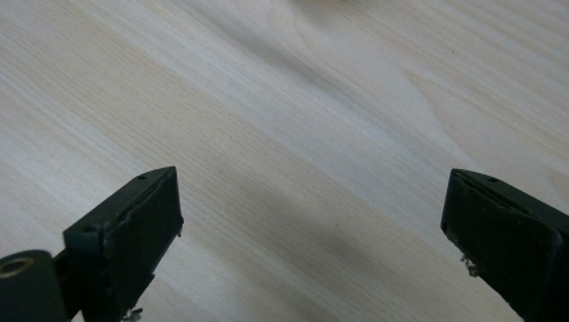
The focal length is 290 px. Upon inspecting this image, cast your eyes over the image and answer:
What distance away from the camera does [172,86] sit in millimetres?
148

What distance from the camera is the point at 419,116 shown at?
0.491 feet

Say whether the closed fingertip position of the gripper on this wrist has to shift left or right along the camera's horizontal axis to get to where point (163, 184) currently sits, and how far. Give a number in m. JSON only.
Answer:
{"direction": "left", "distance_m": 0.042}

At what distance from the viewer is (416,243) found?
13.8 centimetres

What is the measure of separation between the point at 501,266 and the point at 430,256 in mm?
74

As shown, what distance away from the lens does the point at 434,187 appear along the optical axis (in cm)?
14.3

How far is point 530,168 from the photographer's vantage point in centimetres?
14.7

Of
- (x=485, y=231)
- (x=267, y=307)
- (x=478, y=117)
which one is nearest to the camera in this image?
(x=485, y=231)

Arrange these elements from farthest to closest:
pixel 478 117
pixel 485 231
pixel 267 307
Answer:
pixel 478 117 > pixel 267 307 > pixel 485 231

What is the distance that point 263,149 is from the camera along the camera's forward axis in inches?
5.66

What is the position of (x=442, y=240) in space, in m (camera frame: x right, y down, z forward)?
(0.076, 0.038, 0.139)

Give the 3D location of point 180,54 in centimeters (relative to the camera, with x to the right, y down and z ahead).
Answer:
(-5.4, -5.6, 15.2)

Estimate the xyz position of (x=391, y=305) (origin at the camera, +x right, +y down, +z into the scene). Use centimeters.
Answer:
(4.9, 6.6, 13.2)

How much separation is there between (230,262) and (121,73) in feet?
0.360

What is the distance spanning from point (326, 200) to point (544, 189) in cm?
11.0

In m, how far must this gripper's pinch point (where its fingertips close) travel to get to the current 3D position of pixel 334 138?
0.041

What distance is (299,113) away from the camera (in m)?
0.148

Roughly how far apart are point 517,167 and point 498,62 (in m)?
0.058

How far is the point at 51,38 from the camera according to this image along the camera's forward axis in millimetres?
151

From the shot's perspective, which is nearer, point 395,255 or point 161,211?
point 161,211

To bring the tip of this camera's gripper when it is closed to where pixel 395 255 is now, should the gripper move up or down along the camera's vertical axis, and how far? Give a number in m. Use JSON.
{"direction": "down", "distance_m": 0.038}

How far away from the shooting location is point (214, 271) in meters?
0.132

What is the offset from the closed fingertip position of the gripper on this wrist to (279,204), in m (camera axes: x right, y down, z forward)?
(-0.011, 0.014, 0.027)

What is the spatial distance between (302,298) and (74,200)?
116mm

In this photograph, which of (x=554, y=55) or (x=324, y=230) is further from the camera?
(x=554, y=55)

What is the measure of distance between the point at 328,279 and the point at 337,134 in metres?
0.069
